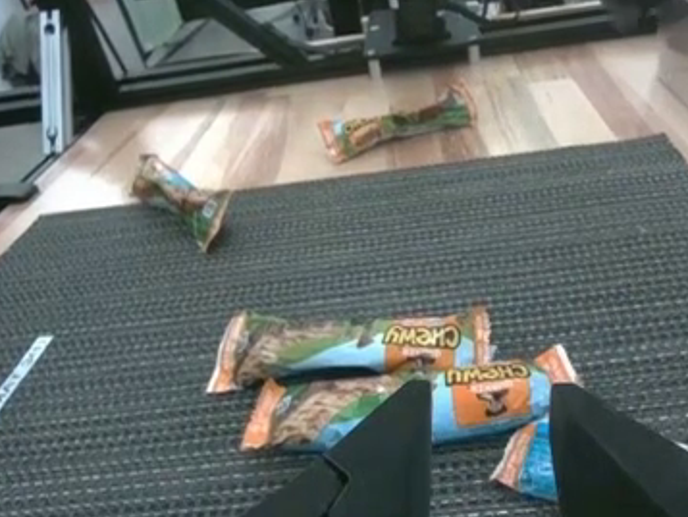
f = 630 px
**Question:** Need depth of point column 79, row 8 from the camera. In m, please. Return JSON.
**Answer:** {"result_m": 0.721}

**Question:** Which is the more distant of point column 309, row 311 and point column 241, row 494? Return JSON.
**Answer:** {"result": "point column 309, row 311"}

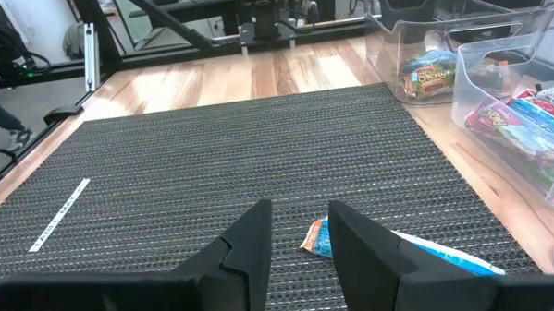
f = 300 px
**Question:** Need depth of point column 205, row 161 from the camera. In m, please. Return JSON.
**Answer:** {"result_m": 0.355}

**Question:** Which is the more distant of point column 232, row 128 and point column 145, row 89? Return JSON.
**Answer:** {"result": "point column 145, row 89"}

